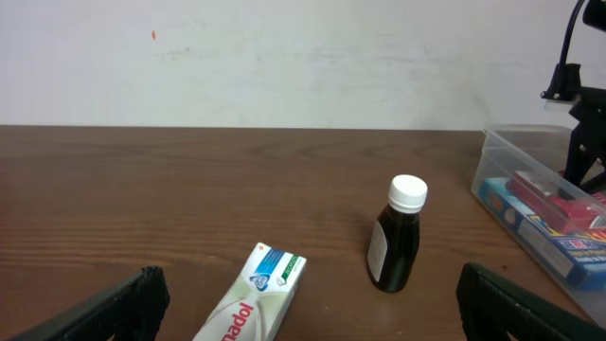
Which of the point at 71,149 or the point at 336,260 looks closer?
the point at 336,260

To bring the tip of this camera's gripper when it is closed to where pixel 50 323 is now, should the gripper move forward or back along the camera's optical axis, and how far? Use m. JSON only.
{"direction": "back", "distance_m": 0.035}

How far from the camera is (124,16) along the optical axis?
0.506 meters

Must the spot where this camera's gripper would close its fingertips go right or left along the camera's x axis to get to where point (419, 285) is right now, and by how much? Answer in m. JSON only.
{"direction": "right", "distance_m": 0.115}

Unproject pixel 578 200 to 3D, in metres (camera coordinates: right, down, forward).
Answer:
(0.250, 0.027, 0.279)

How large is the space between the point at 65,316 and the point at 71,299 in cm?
28.1

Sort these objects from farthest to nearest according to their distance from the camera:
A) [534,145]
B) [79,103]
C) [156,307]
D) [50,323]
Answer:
[79,103]
[534,145]
[156,307]
[50,323]

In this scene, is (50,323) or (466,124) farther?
(466,124)

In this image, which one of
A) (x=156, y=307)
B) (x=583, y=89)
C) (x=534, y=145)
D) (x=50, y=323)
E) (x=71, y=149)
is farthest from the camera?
(x=71, y=149)

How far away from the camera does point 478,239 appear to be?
0.366 m

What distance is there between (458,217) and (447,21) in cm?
35.4

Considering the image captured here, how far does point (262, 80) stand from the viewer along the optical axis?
1.876 feet

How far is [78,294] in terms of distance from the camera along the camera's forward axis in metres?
0.280

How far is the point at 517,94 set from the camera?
611mm

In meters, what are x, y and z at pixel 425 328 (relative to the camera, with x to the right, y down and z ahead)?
(0.104, 0.137, 0.266)

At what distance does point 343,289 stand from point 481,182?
262 mm

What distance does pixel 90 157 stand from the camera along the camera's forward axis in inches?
19.53

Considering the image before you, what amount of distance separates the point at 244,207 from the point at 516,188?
333mm

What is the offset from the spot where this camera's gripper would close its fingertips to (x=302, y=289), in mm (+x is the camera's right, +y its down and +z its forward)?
(-2, 80, 201)

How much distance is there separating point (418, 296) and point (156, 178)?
380 mm

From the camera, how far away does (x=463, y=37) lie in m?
0.550

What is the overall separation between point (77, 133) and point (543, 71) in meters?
0.901

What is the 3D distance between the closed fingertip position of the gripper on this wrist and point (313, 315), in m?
0.200

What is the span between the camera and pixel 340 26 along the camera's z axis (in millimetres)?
531

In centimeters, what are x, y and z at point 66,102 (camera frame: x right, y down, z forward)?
(-45.2, -12.9, 57.5)

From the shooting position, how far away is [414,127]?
25.13 inches

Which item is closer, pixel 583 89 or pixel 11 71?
pixel 583 89
